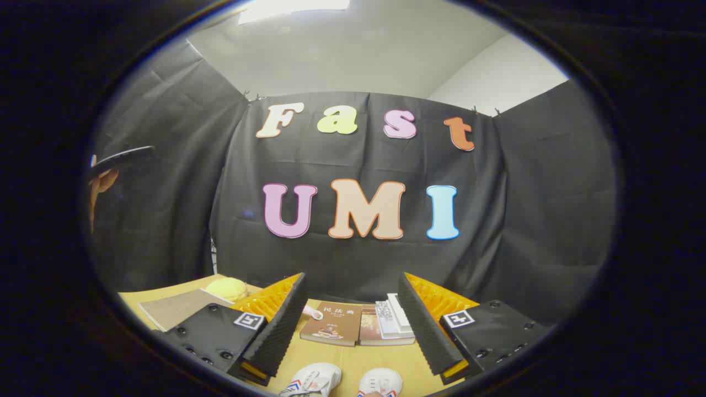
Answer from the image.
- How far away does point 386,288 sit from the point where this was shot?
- 81.3 cm
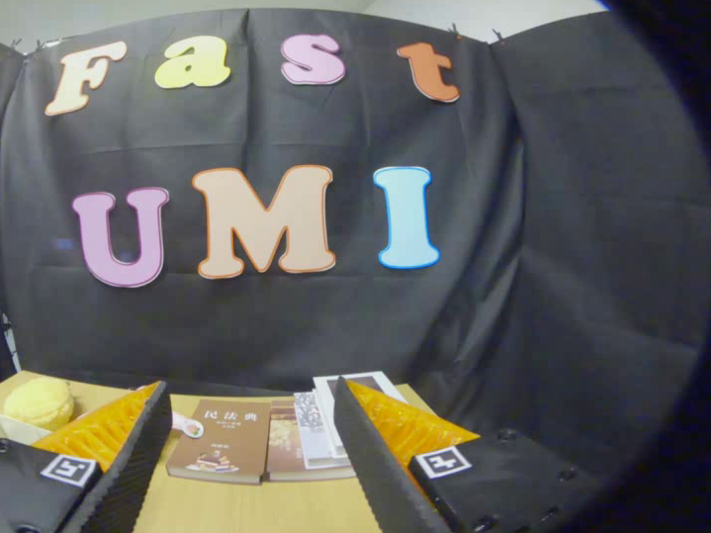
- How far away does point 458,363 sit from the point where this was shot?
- 94.4 cm
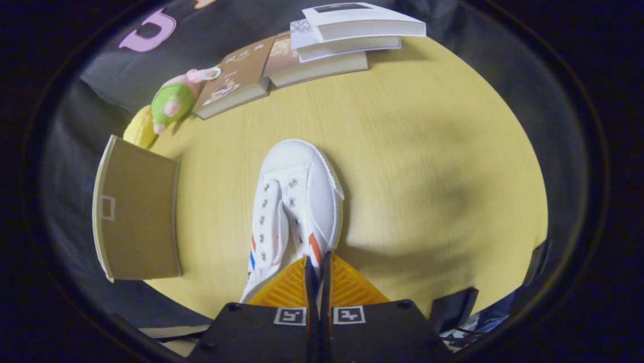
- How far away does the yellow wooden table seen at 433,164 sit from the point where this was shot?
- 17.6 cm
